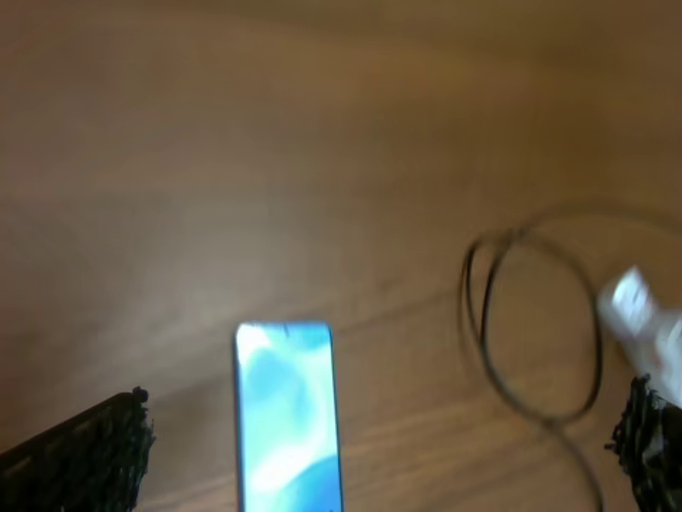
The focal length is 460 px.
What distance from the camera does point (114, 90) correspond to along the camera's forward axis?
1.175 ft

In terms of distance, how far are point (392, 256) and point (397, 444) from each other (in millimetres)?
163

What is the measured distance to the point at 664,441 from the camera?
0.078 meters

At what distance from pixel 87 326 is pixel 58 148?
126mm

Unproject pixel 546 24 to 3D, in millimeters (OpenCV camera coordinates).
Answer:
(263, -296, 572)

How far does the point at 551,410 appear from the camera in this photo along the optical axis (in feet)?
1.521

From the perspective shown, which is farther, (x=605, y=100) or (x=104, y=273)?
(x=605, y=100)

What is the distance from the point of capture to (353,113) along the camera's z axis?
1.448ft

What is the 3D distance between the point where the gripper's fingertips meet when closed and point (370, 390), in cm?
30.5

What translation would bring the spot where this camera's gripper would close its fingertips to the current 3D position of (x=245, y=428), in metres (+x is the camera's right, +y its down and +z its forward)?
(-0.074, 0.090, 0.242)

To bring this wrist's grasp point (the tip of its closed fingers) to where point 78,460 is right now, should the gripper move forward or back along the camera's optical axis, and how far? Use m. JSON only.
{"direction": "back", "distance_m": 0.022}

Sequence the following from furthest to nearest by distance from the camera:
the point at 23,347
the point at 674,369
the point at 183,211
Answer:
the point at 674,369 → the point at 183,211 → the point at 23,347

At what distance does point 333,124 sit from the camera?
430 mm

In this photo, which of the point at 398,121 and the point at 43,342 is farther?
the point at 398,121

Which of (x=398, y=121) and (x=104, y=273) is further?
(x=398, y=121)

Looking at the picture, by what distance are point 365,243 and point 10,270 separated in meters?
0.259

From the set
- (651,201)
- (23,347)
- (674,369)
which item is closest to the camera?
(23,347)

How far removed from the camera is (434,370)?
418mm

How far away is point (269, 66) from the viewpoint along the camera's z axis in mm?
416

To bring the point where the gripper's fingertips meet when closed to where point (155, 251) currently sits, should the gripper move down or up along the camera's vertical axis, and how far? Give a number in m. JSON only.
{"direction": "up", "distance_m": 0.038}

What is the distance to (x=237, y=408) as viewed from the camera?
341 millimetres

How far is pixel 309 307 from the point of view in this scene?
38.3cm

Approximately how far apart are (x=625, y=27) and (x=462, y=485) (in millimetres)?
605

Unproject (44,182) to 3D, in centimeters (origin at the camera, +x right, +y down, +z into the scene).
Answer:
(-20.1, -5.0, 32.7)

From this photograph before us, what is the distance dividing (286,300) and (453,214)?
19.8cm

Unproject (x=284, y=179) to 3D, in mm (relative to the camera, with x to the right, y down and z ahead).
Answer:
(-47, -65, 399)

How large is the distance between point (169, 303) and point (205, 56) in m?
0.208
